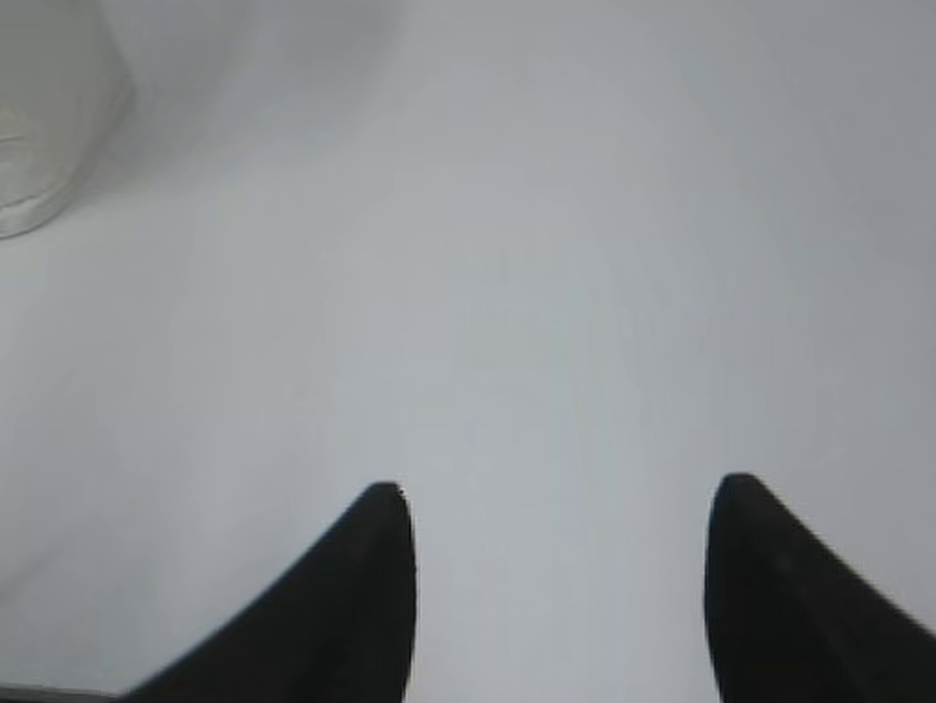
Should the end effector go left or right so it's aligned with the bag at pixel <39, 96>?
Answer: Left
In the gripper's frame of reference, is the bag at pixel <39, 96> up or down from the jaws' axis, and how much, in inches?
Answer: 0.7 inches up
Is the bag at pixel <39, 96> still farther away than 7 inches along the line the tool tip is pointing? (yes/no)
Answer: Yes
